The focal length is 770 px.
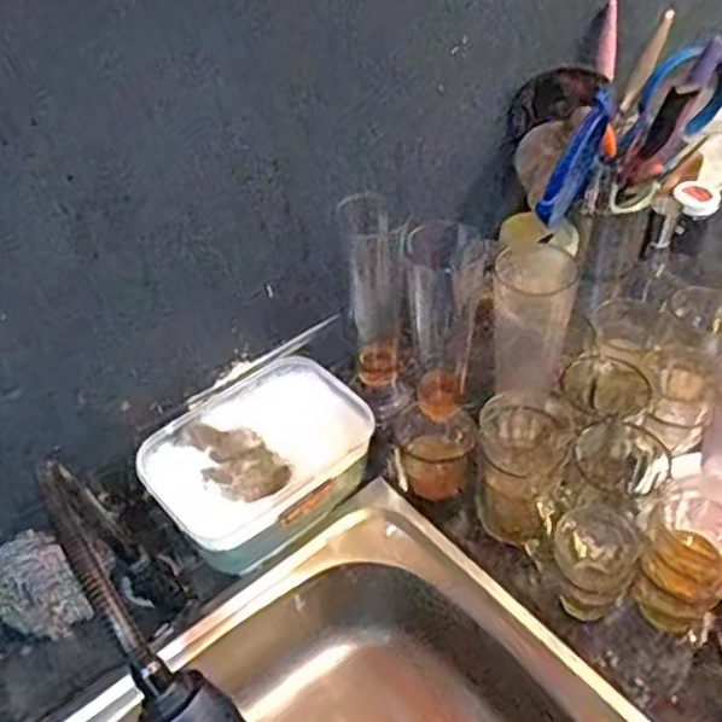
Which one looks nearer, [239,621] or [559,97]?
[239,621]

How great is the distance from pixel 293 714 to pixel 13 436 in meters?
0.347

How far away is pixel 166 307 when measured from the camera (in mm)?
668

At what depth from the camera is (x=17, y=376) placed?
0.604 m

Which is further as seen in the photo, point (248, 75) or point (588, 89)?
point (588, 89)

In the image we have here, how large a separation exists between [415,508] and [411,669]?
5.95 inches

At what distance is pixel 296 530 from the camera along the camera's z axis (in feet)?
2.307

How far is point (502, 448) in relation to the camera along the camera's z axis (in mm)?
686

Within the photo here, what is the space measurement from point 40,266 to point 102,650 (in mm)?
330

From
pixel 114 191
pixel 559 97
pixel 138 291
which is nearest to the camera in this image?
pixel 114 191

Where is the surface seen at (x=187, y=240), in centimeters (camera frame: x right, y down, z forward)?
(-14.5, -10.1, 64.7)

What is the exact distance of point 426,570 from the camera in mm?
687

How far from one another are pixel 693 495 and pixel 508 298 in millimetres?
213

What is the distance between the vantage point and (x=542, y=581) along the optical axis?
0.672 meters

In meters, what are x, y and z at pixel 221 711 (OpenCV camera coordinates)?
(-0.076, 0.191, 0.420)

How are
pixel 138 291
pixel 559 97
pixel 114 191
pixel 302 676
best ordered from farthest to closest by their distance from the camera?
pixel 559 97 → pixel 302 676 → pixel 138 291 → pixel 114 191

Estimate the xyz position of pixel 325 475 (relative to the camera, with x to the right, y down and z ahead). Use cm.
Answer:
(-3.1, 10.0, 67.9)

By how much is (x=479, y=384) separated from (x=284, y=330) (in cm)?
20.0

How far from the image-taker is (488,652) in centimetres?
70.2

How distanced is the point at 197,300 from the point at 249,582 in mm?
256

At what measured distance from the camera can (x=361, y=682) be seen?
0.718 meters

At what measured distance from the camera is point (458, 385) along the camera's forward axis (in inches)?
29.73

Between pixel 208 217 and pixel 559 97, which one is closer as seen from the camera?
pixel 208 217
